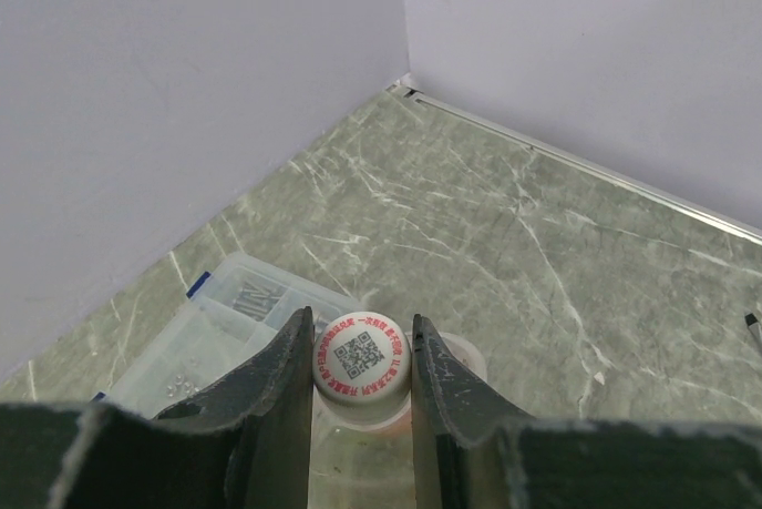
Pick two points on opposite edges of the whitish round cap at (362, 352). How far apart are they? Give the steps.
Physical span ≈ 3.1 cm
Edges: (362, 312), (362, 420)
Apparent span = 420 - 312 = 108 px
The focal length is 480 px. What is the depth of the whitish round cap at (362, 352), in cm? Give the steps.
Distance from the camera = focal length · physical span / apparent span = 480 · 3.1 / 108 = 13.8 cm
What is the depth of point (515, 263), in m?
0.427
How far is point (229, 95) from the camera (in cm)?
45.1
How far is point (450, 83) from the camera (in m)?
0.599
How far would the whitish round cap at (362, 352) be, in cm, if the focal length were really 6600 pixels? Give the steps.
Distance from the camera = focal length · physical span / apparent span = 6600 · 3.1 / 108 = 189.4 cm
